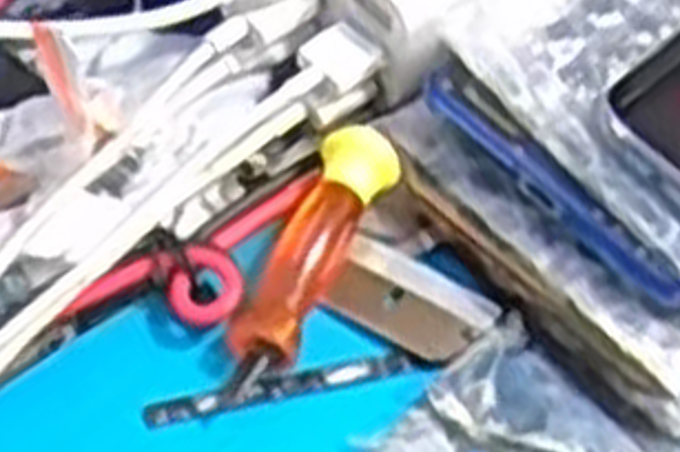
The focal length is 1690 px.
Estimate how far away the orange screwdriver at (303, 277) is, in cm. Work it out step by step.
Opposite edges: (379, 130), (225, 393)
True size across the line of sight ~ 6.2 cm
Size in the image = sqrt((379 - 225)**2 + (393 - 130)**2) = 305 px
Depth = focal length * true size / size in the image = 1690 * 6.2 / 305 = 34.4 cm
